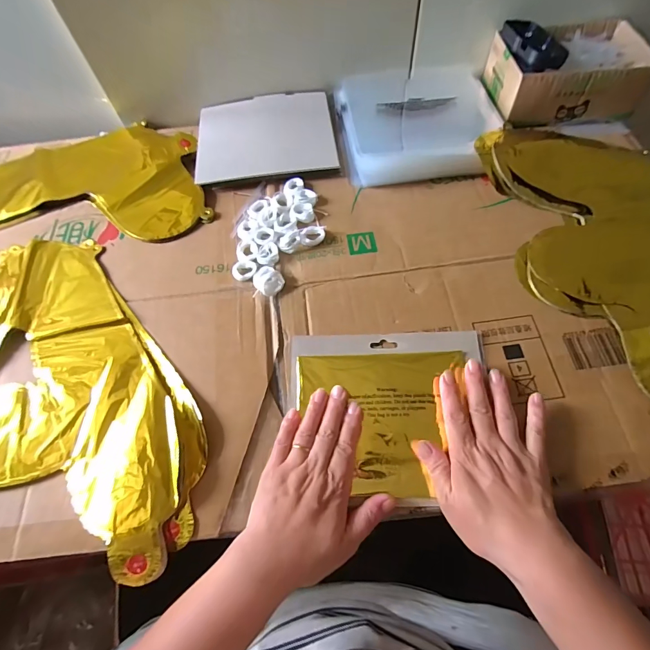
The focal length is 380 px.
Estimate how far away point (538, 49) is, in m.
0.487
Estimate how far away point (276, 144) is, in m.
0.546
